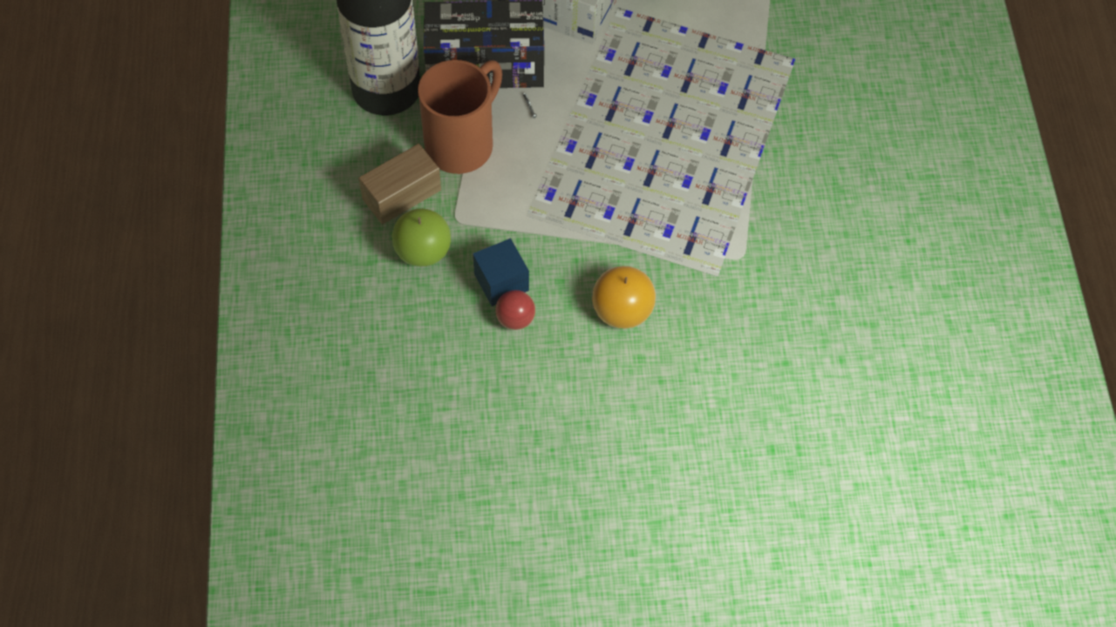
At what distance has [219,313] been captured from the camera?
1.546 metres

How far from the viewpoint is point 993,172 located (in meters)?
1.642

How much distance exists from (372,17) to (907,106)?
23.34 inches

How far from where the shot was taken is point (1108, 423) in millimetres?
1504

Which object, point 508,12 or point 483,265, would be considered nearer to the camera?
point 483,265

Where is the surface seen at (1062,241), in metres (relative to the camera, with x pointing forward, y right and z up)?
(1.602, 0.527, 0.075)

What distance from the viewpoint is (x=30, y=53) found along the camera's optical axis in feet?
8.358

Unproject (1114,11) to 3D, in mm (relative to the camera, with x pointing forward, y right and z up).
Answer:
(2627, 954, 518)

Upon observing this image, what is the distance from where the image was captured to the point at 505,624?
4.589 ft

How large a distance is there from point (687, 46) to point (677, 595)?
634 millimetres

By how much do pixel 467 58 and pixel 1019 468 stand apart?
703 mm

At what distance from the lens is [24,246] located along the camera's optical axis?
2372 millimetres

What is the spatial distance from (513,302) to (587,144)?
9.11 inches

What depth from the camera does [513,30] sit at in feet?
5.343

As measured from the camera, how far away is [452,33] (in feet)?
5.331

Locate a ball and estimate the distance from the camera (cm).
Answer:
(515, 310), 151.0 cm

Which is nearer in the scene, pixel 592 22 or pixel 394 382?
pixel 394 382

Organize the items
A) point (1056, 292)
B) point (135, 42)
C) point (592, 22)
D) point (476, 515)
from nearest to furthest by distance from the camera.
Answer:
point (476, 515)
point (1056, 292)
point (592, 22)
point (135, 42)
